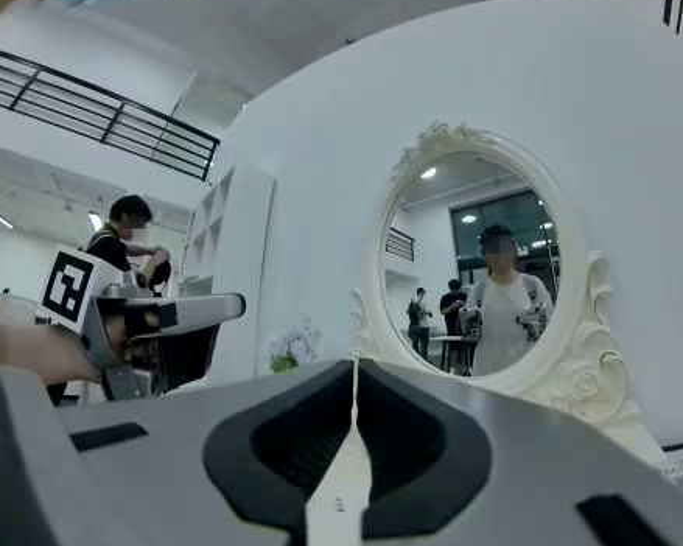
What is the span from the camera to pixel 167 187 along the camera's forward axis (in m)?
2.581

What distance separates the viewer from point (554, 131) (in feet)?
1.155

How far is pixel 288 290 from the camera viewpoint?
0.988m

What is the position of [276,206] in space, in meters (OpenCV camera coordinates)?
(-0.360, -0.359, 1.233)

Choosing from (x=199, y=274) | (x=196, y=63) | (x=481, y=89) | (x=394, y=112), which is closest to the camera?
(x=481, y=89)

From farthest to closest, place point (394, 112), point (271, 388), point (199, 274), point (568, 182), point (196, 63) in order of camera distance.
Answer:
1. point (196, 63)
2. point (199, 274)
3. point (394, 112)
4. point (568, 182)
5. point (271, 388)

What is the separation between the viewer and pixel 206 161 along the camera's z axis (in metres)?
3.004

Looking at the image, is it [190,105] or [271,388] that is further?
[190,105]

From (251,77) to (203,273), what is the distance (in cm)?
453.9

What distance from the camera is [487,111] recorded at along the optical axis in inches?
18.49

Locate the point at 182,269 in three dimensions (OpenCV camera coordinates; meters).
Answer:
(-1.182, -0.002, 1.604)

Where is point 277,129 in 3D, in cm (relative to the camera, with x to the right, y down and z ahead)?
(-47.7, -101.3, 148.8)

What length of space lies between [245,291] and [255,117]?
1892 mm

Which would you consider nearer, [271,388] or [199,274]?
[271,388]

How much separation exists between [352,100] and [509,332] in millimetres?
1093

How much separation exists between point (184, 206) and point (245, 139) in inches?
52.50

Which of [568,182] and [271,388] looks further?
[568,182]

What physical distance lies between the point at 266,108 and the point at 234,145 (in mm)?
713

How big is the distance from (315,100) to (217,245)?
1004 millimetres

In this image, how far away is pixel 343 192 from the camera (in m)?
0.840

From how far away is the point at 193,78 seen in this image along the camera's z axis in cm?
311.4

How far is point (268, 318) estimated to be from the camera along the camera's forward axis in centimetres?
108.1

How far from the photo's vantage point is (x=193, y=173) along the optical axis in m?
2.905
